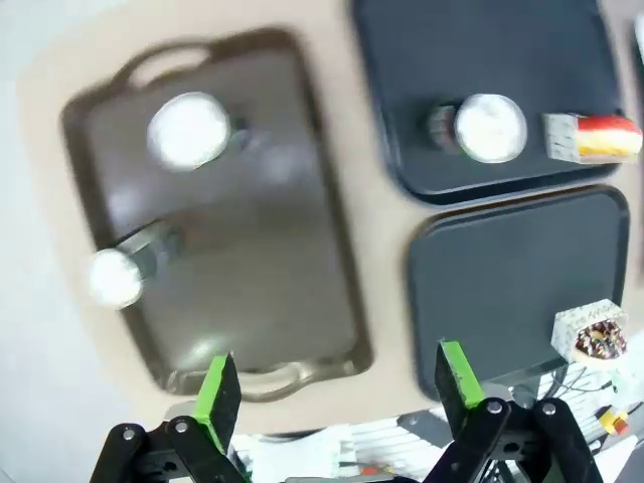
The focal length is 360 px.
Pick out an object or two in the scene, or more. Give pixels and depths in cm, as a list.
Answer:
- can tops [116, 277]: 26.5 cm

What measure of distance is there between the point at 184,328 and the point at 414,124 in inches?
13.79

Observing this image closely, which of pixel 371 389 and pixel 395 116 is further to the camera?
pixel 371 389

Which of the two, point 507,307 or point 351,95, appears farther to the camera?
point 507,307

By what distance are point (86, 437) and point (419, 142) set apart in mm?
715

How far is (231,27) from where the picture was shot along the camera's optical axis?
0.30m

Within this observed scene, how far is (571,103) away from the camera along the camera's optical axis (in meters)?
0.34

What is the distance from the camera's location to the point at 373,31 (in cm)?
30.9

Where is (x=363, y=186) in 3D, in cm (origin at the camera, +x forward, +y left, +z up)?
(36.7, -3.6, 7.5)

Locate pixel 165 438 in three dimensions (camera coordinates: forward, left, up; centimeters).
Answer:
(8.8, 4.6, -5.1)

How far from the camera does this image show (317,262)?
1.283 ft

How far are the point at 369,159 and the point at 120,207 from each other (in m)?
0.28

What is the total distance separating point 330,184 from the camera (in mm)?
362

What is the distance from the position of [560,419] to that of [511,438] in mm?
15

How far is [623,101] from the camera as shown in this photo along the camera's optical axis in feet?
1.08

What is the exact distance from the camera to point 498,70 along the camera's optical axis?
1.060 ft

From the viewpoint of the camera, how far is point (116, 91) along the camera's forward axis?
306 mm

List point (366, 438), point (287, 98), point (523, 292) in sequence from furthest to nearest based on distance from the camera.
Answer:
1. point (366, 438)
2. point (523, 292)
3. point (287, 98)
